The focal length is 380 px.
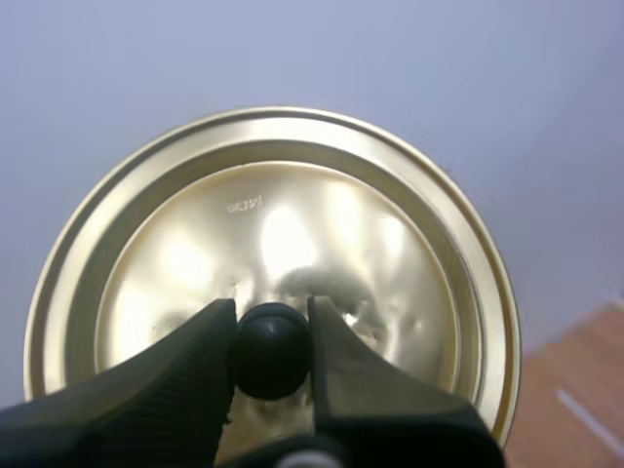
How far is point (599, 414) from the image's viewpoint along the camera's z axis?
45.0 centimetres

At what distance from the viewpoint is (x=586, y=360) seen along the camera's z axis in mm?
503

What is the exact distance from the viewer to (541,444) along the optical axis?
0.44m

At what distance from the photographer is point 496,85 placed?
0.32 meters

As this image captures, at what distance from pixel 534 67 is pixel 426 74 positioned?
0.10m

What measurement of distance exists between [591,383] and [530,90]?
1.273ft

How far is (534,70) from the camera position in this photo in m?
0.32

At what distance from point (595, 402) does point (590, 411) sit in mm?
16

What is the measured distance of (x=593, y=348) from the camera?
20.11 inches

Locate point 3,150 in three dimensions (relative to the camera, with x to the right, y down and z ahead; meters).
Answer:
(-0.227, -0.059, 0.270)

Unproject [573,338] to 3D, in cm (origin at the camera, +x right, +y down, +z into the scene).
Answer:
(33.4, 13.9, 49.3)

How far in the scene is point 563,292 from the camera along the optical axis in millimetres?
432

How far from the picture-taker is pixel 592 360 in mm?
501

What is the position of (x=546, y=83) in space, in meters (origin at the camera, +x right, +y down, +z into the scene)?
(0.198, -0.131, 0.327)

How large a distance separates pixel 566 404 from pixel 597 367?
0.07 meters

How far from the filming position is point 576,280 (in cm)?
43.3
